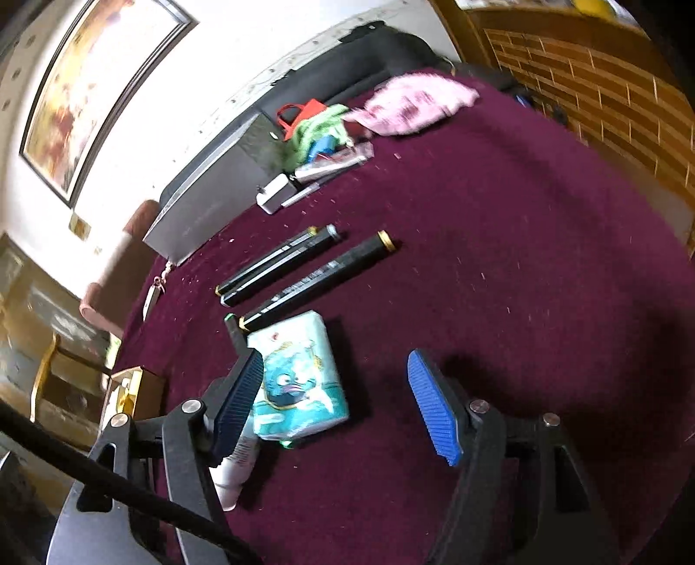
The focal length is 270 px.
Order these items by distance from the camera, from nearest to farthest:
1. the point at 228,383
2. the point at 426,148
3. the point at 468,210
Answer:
the point at 228,383 → the point at 468,210 → the point at 426,148

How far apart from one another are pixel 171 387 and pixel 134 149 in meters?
1.89

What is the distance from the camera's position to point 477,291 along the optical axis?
0.14m

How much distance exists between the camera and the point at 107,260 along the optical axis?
3.750ft

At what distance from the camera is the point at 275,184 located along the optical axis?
0.33 m

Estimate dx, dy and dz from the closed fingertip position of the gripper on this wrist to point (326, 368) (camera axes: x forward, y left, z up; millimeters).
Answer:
(19, 5, -11)

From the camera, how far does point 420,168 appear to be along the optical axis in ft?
0.73

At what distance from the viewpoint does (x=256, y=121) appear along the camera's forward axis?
1.316 ft

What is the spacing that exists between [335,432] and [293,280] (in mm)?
138

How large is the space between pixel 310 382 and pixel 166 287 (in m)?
0.47

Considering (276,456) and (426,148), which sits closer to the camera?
(276,456)

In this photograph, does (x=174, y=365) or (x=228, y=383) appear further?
(x=174, y=365)

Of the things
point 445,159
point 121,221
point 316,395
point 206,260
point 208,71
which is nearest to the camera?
point 316,395

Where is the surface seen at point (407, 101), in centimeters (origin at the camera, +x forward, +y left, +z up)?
(24.8, -8.5, 21.3)

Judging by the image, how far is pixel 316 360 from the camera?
0.15 m

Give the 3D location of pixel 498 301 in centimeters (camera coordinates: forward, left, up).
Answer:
(12.6, -9.0, -0.9)

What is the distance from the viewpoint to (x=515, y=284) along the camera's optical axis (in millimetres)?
124

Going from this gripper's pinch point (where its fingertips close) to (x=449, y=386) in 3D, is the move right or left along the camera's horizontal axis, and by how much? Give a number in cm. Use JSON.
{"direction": "right", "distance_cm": 4.1}

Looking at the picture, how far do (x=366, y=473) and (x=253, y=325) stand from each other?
0.15 m

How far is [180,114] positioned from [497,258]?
71.58 inches

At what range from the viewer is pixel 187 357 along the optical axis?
282 mm

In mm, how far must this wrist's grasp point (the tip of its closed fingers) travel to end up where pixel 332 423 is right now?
38

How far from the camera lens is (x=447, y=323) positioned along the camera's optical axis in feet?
0.45

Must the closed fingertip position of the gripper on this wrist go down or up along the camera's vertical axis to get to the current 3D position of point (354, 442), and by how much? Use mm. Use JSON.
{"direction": "down", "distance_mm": 50}

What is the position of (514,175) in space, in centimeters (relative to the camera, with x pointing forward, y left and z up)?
(15.6, -13.6, 8.3)

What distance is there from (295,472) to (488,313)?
14.8 cm

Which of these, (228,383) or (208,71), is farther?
(208,71)
